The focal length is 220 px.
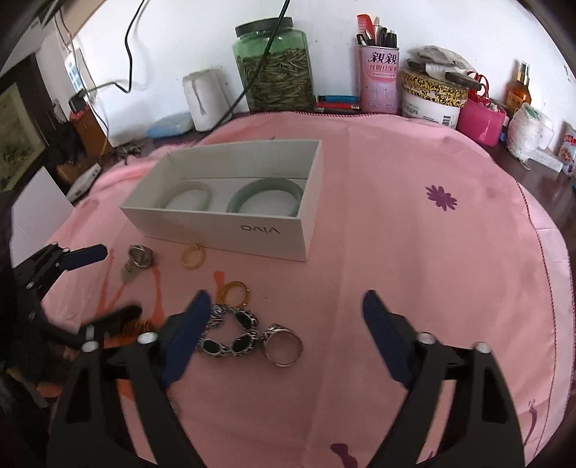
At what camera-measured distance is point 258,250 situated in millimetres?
164

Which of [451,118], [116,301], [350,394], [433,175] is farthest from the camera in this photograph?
[451,118]

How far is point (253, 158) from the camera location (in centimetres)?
21.1

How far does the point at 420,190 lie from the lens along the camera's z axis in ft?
0.59

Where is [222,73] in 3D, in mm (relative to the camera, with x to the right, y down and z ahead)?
(-122, -309, 326)

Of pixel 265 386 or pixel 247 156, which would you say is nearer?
pixel 265 386

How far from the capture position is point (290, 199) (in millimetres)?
202

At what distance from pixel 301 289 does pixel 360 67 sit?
31.3 centimetres

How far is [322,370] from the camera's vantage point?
0.370 ft

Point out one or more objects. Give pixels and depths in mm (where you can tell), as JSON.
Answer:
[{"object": "white open box", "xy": [230, 230], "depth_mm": 153}, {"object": "charm", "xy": [138, 257], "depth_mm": 182}, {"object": "white roll", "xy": [206, 99], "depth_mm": 316}, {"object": "pink basket", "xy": [480, 119]}, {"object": "blue lid", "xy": [169, 124], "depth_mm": 392}, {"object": "green glass jar", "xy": [273, 64]}]

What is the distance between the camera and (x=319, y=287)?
14.6 centimetres

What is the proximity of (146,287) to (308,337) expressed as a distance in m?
0.15

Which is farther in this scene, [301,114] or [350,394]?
[301,114]

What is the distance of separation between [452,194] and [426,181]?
31mm

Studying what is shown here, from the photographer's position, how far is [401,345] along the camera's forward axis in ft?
0.21

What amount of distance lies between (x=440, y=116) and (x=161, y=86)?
1.764 ft

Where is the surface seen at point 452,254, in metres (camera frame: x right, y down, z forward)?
(0.130, 0.015, 0.138)

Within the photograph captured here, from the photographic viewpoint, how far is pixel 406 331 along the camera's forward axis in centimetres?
7.2
